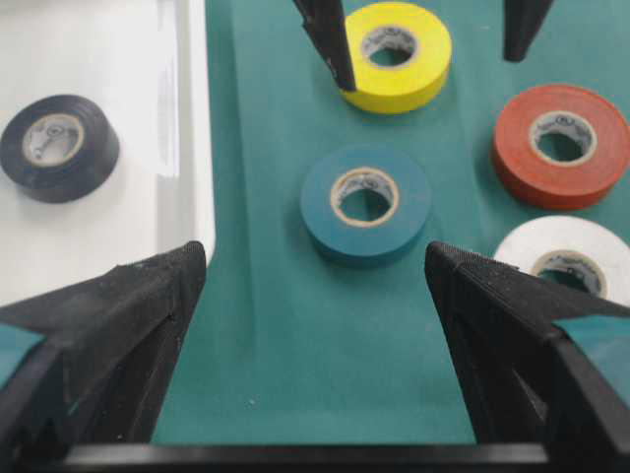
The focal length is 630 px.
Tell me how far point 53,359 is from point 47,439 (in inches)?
0.44

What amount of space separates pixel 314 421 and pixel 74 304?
220 mm

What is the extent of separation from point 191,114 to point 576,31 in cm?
25.3

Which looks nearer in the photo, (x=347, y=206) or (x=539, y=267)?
(x=539, y=267)

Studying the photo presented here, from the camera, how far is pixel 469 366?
0.135 meters

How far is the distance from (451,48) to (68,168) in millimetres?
250

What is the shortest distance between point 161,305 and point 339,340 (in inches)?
8.05

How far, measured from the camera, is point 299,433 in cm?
30.9

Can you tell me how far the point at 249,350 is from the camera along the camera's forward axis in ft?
1.080

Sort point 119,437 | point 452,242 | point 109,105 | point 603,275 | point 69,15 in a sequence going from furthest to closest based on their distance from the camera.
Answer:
point 69,15, point 109,105, point 452,242, point 603,275, point 119,437

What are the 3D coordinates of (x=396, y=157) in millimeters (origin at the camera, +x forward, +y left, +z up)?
(353, -51, 42)

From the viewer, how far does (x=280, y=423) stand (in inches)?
12.28

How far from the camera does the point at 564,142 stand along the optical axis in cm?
36.7

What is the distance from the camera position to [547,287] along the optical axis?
0.396 ft

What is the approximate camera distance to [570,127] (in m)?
0.359

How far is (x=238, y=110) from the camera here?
1.307 feet

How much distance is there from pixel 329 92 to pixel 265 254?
0.388 feet

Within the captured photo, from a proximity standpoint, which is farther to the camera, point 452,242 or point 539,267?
point 452,242

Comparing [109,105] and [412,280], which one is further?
[109,105]

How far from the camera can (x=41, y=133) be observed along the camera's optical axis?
38.3 cm

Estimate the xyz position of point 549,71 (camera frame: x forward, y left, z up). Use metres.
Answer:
(0.391, -0.152, 0.100)

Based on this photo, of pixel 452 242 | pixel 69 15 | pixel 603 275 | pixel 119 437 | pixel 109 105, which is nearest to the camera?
pixel 119 437

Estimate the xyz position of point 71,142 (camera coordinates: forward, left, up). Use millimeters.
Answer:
(388, 146, 55)
